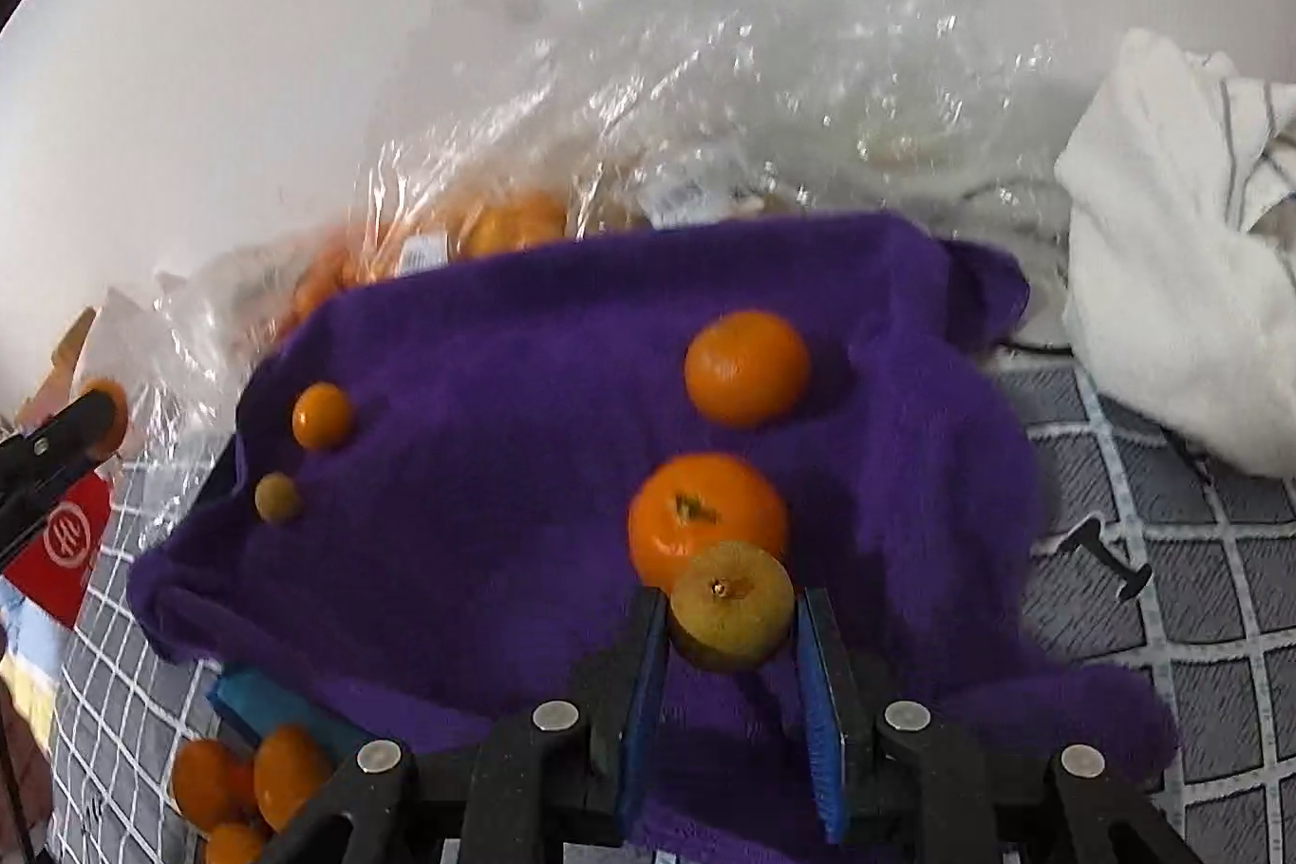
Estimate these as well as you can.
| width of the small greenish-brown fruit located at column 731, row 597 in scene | 24 millimeters |
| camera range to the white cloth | 125 millimeters |
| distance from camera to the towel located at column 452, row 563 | 189 millimeters |
